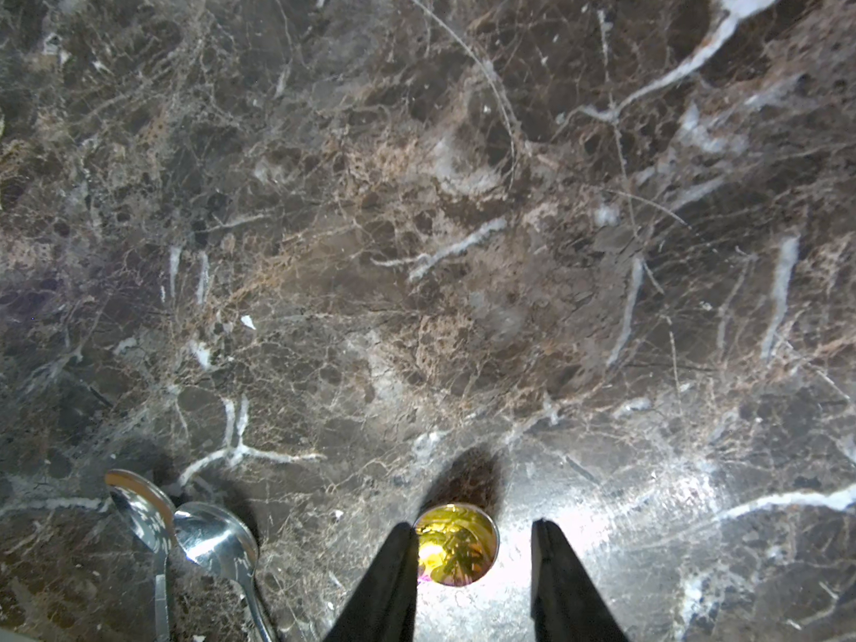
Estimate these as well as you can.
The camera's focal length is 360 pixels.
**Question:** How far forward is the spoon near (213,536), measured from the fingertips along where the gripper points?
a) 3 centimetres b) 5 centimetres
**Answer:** b)

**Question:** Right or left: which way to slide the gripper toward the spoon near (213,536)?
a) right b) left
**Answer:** b)

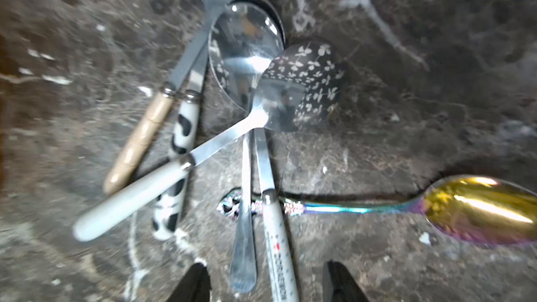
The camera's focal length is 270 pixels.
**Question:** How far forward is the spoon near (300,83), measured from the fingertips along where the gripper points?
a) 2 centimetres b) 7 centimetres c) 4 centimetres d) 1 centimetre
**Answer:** b)

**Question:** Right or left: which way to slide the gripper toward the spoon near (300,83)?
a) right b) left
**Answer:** a)

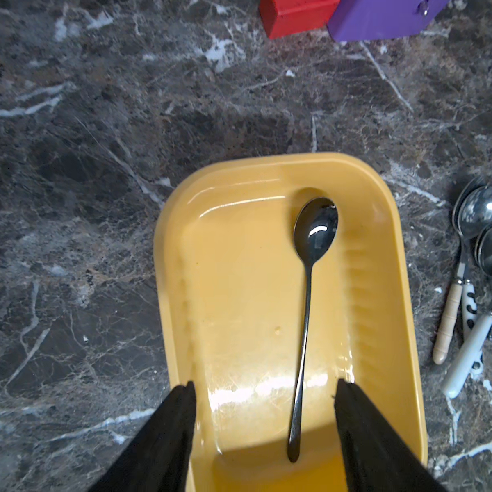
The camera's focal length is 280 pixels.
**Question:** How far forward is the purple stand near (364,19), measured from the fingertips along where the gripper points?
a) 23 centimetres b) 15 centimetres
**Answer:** a)

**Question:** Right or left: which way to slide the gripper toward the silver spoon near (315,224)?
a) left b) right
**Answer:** b)

